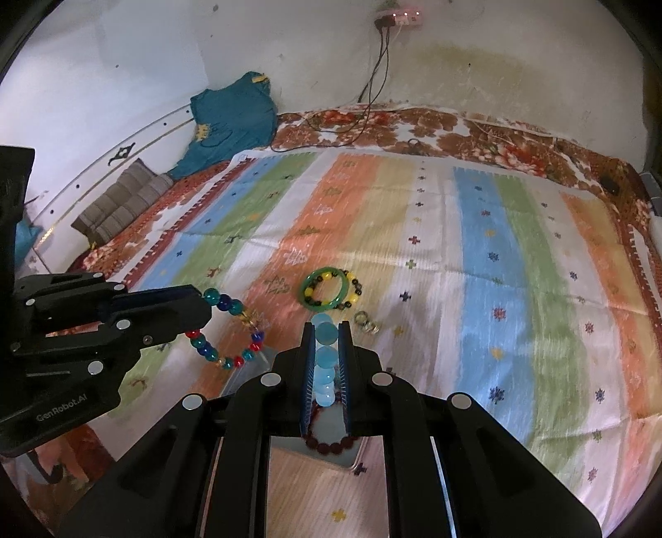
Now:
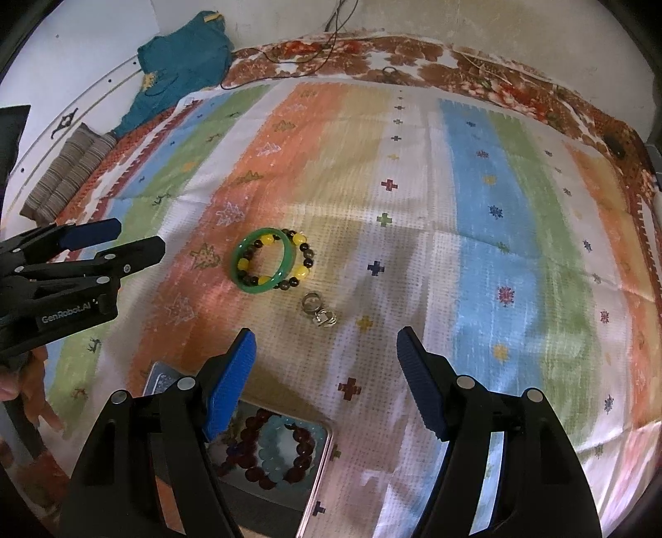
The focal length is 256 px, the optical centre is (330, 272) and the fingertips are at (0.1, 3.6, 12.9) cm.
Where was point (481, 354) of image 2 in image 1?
[481, 354]
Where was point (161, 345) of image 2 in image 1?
[238, 347]
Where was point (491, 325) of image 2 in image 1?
[489, 334]
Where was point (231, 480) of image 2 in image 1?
[295, 448]
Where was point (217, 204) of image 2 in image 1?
[284, 248]
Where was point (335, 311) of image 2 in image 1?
[378, 323]
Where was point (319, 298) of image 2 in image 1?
[366, 315]
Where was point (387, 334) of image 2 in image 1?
[413, 338]
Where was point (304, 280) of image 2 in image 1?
[355, 303]
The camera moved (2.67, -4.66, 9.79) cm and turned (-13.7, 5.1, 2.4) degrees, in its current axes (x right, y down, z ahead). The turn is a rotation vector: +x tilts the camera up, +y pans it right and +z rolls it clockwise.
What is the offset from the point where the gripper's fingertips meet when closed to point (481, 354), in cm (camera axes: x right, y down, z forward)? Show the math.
Match in image 1: (481, 354)
Lens distortion: noticeable, but triangulation still works here
With the camera's turn undone = (481, 354) rotated by (13.7, -5.1, -2.4) degrees = (448, 283)
Parallax in y = 283 − 354 = -71 px
Pixels from centre = 283 − 272 = 11 px
Depth = (focal length × move down − pixels from centre × move ahead) ÷ parallax = (256 × (-4.66) − 11 × 9.79) ÷ (-71) = (-1192.96 − 107.69) ÷ (-71) = -1300.65 ÷ (-71) = 18.3 cm
Right of the camera ≈ 12.9 cm
Down from the camera ≈ 7.1 cm
Offset = (right, down, depth) − fingertips = (12.9, 7.1, 18.3) − (0.1, 3.6, 12.9) = (12.8, 3.5, 5.4) cm
Between the fingers? no
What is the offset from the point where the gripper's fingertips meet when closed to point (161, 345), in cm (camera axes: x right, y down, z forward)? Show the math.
Match in image 1: (238, 347)
Lens distortion: too large to triangulate
Depth ≈ 20.4 cm
Right of the camera ≈ -16.7 cm
Down from the camera ≈ 7.3 cm
Offset = (right, down, depth) − fingertips = (-16.7, 7.3, 20.4) − (0.1, 3.6, 12.9) = (-16.8, 3.7, 7.5) cm
Between the fingers? no
